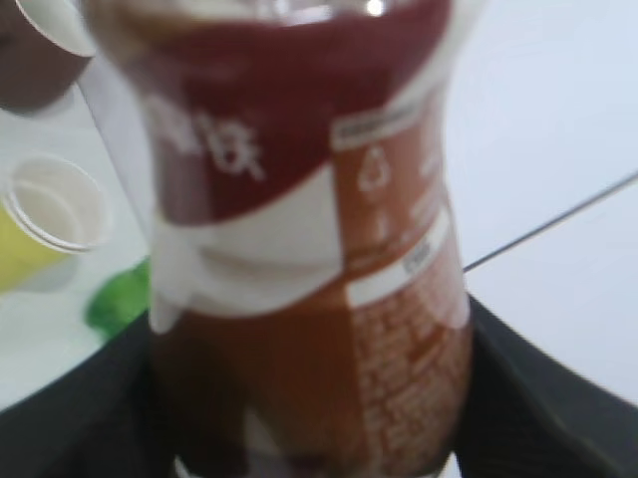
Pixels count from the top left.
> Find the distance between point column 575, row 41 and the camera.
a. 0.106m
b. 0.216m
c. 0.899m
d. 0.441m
d.
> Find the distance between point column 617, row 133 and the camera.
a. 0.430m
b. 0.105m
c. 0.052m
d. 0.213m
a.
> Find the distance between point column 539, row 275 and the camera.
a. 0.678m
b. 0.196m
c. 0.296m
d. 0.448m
d.
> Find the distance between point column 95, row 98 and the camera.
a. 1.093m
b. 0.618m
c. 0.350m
b.
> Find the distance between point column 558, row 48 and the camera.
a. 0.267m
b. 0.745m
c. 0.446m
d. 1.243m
c.
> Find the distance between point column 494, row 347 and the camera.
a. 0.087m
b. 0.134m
a.
